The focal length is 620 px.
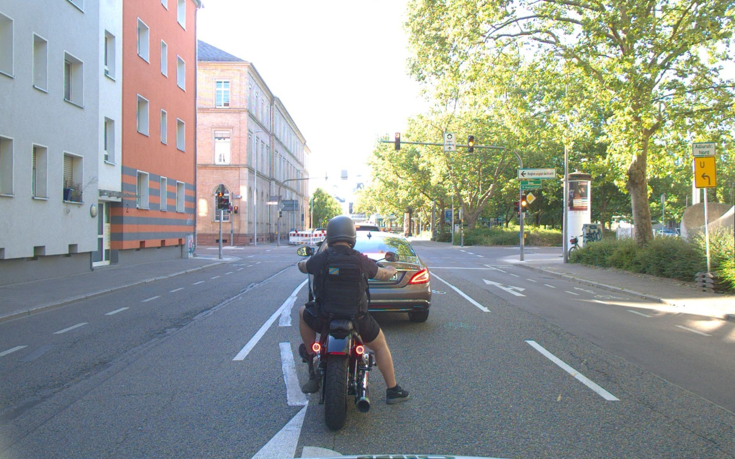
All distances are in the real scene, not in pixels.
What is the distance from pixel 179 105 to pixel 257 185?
25.0 metres

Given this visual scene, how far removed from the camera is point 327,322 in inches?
199

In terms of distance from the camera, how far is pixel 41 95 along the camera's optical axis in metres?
16.2

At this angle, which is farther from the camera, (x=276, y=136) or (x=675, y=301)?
(x=276, y=136)

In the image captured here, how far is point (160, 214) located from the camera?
25848mm

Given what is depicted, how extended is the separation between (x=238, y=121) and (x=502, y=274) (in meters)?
32.2

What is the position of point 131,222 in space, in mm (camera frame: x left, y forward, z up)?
(8846, 22539, 115)

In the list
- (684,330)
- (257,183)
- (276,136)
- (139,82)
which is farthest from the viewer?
(276,136)

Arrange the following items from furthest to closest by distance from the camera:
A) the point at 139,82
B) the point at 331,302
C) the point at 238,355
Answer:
the point at 139,82
the point at 238,355
the point at 331,302

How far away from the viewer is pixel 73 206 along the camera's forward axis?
1800 centimetres

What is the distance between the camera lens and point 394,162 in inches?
2931

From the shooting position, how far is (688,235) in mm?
18054

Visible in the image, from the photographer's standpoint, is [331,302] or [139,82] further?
[139,82]

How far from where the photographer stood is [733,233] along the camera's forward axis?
17.4m

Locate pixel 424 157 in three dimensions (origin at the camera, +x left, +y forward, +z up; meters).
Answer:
(-4.82, 58.13, 6.11)

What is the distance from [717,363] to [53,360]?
7935mm

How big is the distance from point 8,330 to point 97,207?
10469 millimetres

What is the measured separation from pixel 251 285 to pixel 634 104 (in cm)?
1290

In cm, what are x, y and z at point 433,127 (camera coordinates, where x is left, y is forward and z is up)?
(-517, 5285, 804)

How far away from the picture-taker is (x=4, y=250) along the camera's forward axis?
14606 millimetres

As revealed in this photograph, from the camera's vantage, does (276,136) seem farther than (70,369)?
Yes

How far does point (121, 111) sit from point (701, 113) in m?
20.1

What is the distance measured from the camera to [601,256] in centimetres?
2313
